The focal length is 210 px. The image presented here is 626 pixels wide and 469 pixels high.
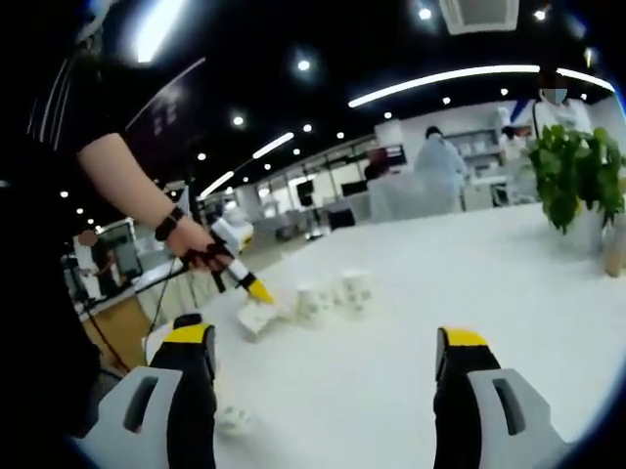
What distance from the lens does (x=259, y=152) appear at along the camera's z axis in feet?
15.267

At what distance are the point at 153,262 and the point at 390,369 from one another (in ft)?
19.057

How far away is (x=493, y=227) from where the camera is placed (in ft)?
1.812

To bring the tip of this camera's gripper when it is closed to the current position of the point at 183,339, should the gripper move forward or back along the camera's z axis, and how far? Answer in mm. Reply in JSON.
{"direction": "back", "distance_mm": 50}

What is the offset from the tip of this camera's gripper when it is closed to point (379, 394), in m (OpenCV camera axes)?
(0.051, 0.123, 0.053)

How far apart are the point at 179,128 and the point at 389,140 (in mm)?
4977

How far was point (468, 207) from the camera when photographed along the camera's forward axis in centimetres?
218.1

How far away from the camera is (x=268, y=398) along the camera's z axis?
20.4 centimetres

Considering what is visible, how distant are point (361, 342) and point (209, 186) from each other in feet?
19.296

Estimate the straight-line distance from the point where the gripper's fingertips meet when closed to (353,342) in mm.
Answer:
196

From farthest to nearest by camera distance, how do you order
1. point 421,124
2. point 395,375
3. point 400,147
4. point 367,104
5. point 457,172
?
1. point 421,124
2. point 367,104
3. point 400,147
4. point 457,172
5. point 395,375

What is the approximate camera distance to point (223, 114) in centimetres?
278.0

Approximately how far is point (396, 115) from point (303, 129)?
230.1 cm

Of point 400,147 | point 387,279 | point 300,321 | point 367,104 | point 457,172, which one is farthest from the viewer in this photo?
point 367,104

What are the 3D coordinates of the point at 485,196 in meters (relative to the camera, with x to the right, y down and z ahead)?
(2.044, -0.516, 2.005)

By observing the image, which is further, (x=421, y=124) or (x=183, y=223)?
(x=421, y=124)

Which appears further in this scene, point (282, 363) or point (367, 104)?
point (367, 104)

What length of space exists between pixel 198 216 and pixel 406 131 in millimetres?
5018

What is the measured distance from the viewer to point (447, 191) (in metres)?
0.967

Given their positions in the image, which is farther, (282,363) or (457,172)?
(457,172)

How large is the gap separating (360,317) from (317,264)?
397 millimetres

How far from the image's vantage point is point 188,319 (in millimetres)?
445

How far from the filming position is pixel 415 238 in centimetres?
70.7

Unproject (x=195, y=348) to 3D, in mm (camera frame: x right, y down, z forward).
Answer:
(-60, 52, 73)

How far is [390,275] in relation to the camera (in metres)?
0.486

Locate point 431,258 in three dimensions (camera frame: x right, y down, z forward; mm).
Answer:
(288, 56, 500)

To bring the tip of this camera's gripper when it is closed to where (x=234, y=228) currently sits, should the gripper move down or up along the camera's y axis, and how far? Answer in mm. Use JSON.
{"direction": "up", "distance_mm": 73}
